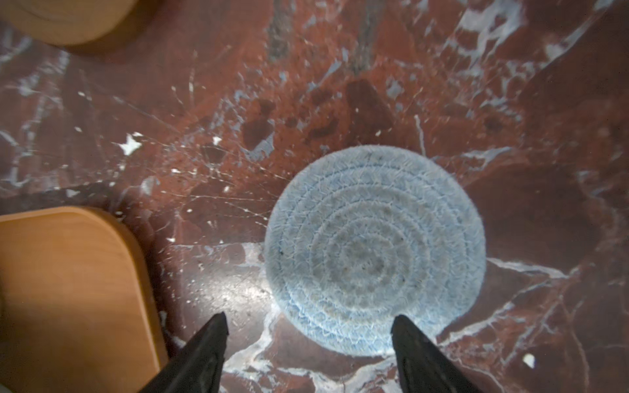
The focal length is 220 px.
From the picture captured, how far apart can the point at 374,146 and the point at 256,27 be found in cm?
7.9

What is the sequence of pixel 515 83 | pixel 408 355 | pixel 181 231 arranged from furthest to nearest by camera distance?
pixel 181 231, pixel 515 83, pixel 408 355

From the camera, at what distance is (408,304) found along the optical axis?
0.115m

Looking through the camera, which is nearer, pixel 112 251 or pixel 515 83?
pixel 515 83

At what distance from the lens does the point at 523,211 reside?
107mm

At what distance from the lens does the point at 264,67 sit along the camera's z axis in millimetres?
111

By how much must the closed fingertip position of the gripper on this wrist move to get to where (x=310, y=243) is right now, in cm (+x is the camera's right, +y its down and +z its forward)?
(0.3, -2.8, 2.3)

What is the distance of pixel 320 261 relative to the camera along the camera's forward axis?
11.8 centimetres

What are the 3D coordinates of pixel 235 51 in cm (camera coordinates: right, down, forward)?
(-3.5, -6.9, 11.1)

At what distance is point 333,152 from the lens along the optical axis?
0.114m

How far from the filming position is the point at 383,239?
113 millimetres

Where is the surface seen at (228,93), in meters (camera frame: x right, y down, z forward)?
(-0.040, -0.051, 0.115)

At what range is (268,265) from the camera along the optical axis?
120 millimetres

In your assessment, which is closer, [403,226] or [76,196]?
[403,226]

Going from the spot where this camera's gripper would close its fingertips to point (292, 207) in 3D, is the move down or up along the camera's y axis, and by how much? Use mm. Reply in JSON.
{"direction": "up", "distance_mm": 46}

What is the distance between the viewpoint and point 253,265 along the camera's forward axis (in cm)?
12.8

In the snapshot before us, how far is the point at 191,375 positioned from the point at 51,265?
0.144m

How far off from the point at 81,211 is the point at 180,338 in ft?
0.291

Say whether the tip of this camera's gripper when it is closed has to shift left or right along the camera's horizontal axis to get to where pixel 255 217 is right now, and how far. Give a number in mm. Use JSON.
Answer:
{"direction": "left", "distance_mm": 27}

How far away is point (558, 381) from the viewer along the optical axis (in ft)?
0.383

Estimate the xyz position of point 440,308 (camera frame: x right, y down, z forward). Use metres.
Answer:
(0.069, 0.053, 0.113)

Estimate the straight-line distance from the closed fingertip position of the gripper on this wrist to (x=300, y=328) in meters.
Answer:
0.035

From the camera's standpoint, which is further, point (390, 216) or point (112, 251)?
point (112, 251)

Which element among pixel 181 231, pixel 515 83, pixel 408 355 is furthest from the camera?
pixel 181 231

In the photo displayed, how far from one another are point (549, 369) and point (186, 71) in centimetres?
24.0

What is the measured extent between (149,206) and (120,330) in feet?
0.257

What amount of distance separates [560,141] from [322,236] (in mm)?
117
